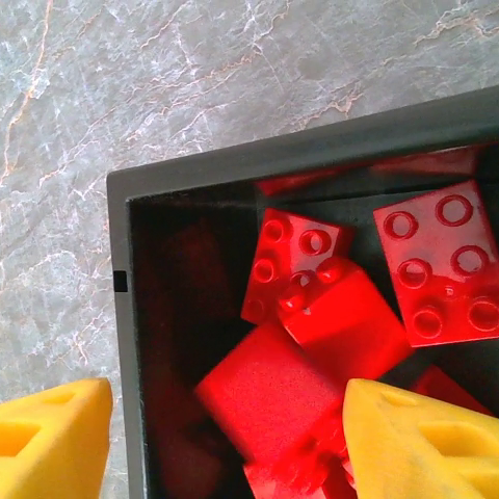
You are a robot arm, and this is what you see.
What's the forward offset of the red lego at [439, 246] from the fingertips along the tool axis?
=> 4.6 cm
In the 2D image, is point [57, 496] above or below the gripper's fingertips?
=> below
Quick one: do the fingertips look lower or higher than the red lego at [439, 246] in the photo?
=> lower
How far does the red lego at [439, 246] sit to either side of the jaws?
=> right: 6.6 cm
